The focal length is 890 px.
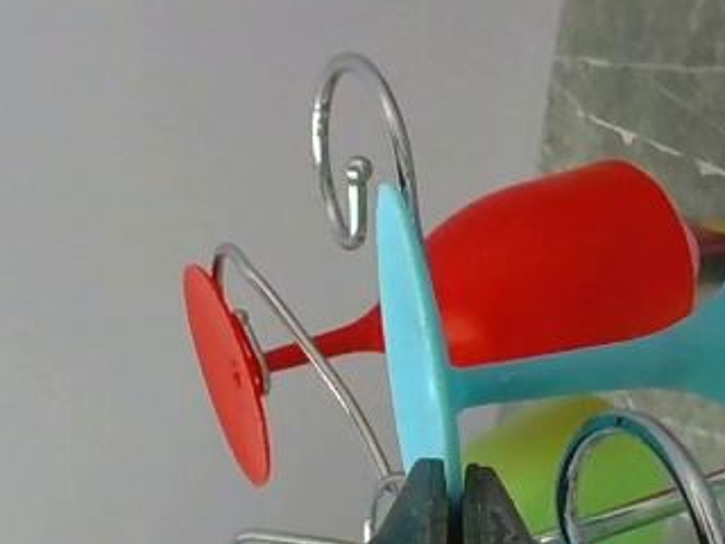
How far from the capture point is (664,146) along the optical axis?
0.56 m

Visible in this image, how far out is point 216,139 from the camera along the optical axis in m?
0.57

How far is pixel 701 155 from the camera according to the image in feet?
1.74

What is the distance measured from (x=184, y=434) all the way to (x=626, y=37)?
1.332 feet

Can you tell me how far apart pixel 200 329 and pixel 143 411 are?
0.33 m

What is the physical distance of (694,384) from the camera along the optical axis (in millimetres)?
159

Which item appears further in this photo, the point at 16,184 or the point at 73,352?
the point at 73,352

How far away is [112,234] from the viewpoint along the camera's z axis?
0.56m

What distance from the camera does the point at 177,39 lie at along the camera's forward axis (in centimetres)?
53.9

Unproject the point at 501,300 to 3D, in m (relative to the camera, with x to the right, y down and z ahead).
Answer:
(0.048, 0.010, 0.304)

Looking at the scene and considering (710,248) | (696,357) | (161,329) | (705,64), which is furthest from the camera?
(161,329)

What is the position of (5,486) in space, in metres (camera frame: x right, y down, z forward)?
(-0.231, 0.140, 0.594)

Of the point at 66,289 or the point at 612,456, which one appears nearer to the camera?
the point at 612,456

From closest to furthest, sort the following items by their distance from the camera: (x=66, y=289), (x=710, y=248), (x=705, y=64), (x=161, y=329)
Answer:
(x=710, y=248) → (x=705, y=64) → (x=66, y=289) → (x=161, y=329)

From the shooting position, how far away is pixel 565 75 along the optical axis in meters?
0.64

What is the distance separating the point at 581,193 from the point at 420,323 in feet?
0.68

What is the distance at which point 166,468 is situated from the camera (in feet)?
2.11

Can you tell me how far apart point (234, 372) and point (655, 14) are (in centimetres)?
39.4

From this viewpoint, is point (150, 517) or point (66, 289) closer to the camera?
point (66, 289)

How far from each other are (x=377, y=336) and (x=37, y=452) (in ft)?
1.21

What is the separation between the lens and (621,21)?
0.58 meters

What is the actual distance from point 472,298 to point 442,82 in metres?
0.35

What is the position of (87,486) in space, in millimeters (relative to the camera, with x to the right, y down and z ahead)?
(-187, 147, 620)
